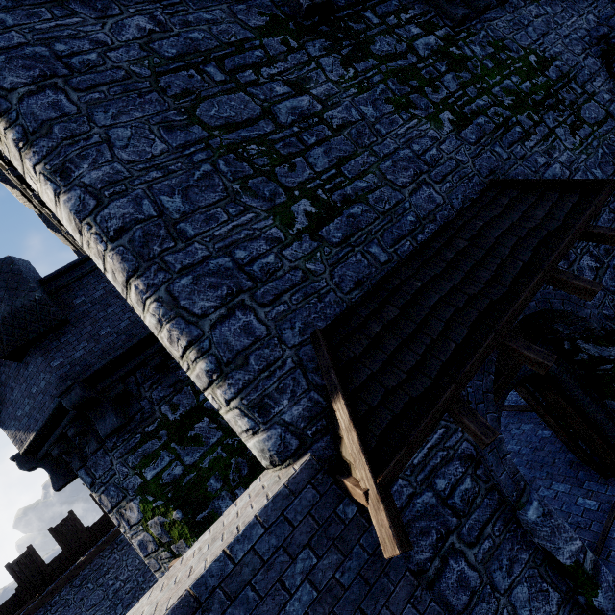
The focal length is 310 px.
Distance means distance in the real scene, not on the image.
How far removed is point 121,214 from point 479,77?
7.07 m

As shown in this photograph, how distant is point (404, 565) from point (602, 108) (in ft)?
32.4

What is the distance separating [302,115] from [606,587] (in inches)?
279

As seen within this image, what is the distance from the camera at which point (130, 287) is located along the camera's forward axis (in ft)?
11.9

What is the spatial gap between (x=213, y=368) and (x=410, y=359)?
2.19 metres

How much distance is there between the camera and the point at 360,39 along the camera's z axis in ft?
18.2

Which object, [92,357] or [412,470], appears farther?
[92,357]

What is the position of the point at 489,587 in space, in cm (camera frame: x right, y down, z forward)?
(200, 308, 338)

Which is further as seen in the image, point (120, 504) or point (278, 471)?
point (120, 504)

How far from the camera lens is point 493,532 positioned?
3.57 meters

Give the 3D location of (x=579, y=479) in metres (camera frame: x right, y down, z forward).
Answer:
(5.35, 3.37, 6.04)

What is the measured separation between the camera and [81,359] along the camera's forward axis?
22.6 ft

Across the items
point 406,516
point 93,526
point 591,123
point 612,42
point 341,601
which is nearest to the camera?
point 341,601

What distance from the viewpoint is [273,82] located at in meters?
4.74

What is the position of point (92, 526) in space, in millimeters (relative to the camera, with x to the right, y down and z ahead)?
(-10417, 10603, 14914)

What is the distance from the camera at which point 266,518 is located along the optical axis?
296 cm

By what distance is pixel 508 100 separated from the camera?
6.12 m

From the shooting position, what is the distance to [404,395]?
122 inches

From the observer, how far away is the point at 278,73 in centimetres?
482

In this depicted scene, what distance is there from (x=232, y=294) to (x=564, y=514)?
7235 millimetres

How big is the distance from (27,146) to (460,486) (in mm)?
6556

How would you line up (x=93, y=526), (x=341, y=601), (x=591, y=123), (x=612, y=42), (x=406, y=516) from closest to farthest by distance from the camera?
1. (x=341, y=601)
2. (x=406, y=516)
3. (x=591, y=123)
4. (x=612, y=42)
5. (x=93, y=526)

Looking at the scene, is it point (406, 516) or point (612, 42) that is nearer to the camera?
point (406, 516)
